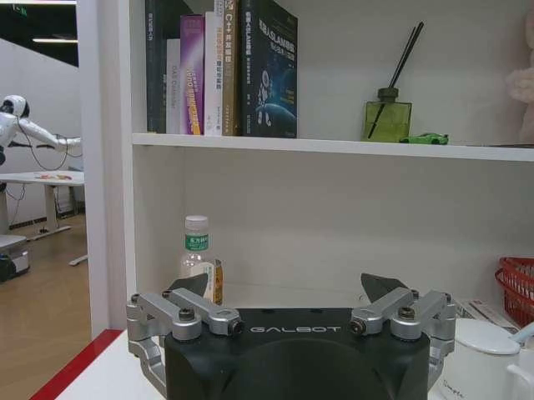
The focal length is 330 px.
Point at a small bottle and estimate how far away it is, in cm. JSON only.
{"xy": [390, 116], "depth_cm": 66.8}
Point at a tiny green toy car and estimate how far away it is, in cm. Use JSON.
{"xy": [427, 137], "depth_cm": 56.4}
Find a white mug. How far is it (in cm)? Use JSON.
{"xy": [482, 370], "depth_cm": 40.5}
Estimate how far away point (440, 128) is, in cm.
69.4
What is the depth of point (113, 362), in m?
0.492
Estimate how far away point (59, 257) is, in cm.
309.9
